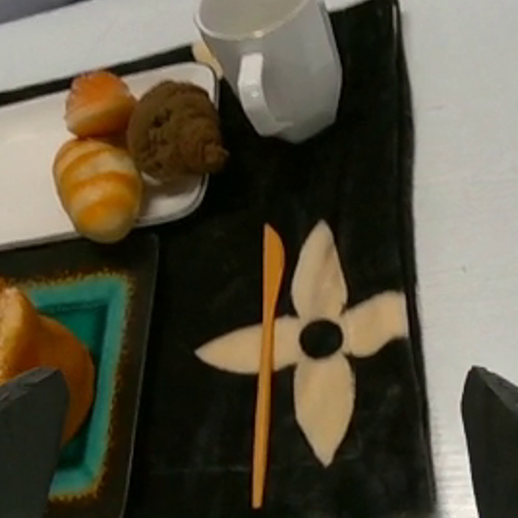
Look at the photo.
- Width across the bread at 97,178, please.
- Around 0.061 meters, I'd say.
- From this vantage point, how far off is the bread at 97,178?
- About 0.518 meters from the camera.
